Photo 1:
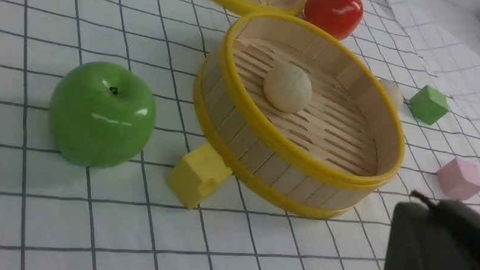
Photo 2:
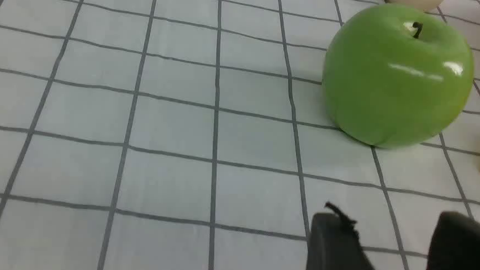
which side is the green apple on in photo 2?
Right.
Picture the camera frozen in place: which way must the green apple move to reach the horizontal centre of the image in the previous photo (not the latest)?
Right.
